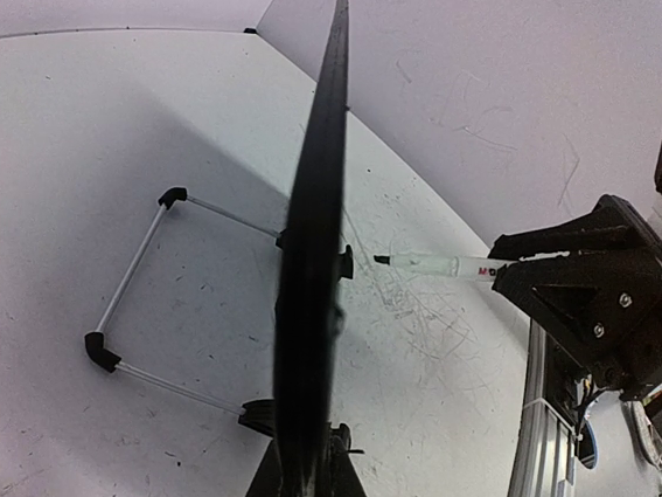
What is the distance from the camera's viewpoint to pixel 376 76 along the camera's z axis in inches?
25.99

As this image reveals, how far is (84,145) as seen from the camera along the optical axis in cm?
27.8

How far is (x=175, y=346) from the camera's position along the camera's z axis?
22.9cm

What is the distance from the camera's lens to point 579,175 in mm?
563

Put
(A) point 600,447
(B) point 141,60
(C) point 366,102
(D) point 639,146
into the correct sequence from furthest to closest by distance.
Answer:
(C) point 366,102 > (D) point 639,146 > (A) point 600,447 > (B) point 141,60

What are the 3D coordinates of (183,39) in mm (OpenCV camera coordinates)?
(-212, -308, 501)

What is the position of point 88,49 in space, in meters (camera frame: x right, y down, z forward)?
(-0.277, -0.230, 0.359)

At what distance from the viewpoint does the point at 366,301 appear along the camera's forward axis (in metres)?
0.367

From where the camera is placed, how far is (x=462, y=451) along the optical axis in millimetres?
311

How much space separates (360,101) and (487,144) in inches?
9.44

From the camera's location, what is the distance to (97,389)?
0.181 meters

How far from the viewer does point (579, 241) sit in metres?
0.157

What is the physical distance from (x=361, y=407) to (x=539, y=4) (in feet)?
2.073

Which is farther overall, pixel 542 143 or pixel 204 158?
pixel 542 143

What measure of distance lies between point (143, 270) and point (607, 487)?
0.642 meters

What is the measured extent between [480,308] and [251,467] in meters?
0.377

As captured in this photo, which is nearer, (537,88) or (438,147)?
(537,88)

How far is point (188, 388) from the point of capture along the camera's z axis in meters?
0.216

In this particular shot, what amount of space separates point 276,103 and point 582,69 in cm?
48.4

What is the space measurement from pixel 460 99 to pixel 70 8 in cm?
60.0

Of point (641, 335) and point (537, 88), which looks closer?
point (641, 335)

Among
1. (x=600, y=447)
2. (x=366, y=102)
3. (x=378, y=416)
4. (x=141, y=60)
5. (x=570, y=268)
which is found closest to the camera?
(x=570, y=268)

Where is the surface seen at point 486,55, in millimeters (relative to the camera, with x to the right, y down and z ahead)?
(258, -313, 568)
